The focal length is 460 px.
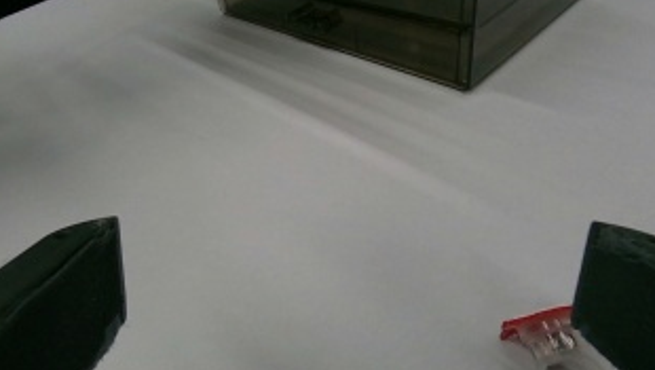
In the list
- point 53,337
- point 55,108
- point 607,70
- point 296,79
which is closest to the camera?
point 53,337

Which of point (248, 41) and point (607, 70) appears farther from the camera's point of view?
point (248, 41)

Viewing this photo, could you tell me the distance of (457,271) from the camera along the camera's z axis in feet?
0.565

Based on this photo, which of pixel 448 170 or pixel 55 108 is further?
pixel 55 108

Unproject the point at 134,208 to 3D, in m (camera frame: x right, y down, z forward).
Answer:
(-0.098, 0.012, 0.227)

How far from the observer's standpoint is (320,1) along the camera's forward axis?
0.293m

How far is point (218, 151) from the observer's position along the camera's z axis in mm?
250

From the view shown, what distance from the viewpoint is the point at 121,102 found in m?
0.308

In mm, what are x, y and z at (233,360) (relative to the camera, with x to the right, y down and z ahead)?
(-34, 62, 159)

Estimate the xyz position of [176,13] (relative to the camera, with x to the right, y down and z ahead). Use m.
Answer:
(-0.136, -0.153, 0.406)

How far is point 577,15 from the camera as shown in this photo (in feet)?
0.960

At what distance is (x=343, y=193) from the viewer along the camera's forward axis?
0.211m

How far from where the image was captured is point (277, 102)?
0.903 ft

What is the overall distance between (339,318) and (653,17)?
259mm

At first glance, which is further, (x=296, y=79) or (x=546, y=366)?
(x=296, y=79)

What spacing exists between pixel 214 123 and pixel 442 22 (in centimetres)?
13.7

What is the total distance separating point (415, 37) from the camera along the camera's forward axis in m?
0.255

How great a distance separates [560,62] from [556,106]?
4.2 centimetres

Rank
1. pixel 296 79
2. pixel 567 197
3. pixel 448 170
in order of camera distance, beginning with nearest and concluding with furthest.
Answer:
pixel 567 197, pixel 448 170, pixel 296 79

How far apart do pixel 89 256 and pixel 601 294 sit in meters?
0.087

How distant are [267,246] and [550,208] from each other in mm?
116

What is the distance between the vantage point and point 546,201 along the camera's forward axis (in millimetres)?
189

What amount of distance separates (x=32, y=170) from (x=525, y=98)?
0.282 meters
